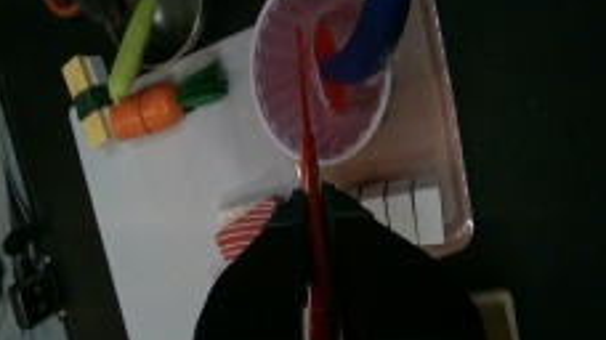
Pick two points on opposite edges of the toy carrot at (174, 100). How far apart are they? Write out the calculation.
Actual size ≈ 12.9 cm
Edges: (112, 125), (223, 82)
Apparent size = √((223 − 112)² + (125 − 82)²) = 119 px
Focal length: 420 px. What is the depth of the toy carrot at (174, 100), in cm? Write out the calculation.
Depth = focal length × actual size ÷ apparent size = 420 × 12.9 ÷ 119 = 45.5 cm
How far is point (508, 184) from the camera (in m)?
0.364
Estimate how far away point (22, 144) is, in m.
0.548
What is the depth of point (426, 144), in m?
0.380
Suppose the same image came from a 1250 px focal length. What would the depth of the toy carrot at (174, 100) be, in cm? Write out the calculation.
Depth = focal length × actual size ÷ apparent size = 1250 × 12.9 ÷ 119 = 135.5 cm
